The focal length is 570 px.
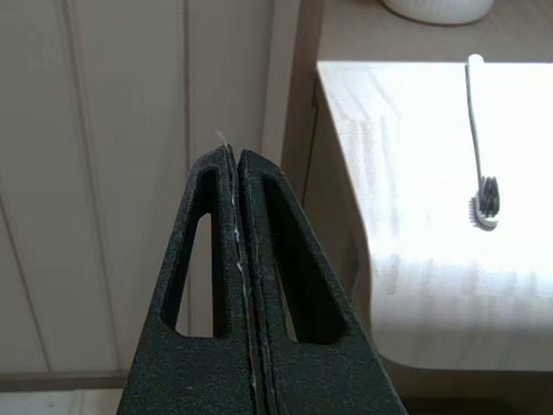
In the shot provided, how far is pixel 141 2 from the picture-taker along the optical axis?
419 millimetres

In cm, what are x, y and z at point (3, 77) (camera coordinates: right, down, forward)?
(-23.7, -11.3, 45.5)

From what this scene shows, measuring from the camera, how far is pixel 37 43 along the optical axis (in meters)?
0.43

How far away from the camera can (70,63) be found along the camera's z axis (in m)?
0.45

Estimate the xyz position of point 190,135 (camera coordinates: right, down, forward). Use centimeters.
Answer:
(-8.2, -6.7, 52.4)

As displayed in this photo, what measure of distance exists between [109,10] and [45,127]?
141mm

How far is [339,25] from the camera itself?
45.3cm

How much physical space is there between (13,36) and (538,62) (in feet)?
1.33

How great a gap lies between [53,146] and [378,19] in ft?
1.03

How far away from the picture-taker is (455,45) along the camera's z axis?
44.5cm

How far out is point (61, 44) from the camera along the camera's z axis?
1.435 feet

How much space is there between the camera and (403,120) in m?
0.36

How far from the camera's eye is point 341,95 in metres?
0.37

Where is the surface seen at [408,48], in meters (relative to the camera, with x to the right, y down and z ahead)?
(0.096, -0.119, 0.435)

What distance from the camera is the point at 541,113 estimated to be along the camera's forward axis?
15.17 inches
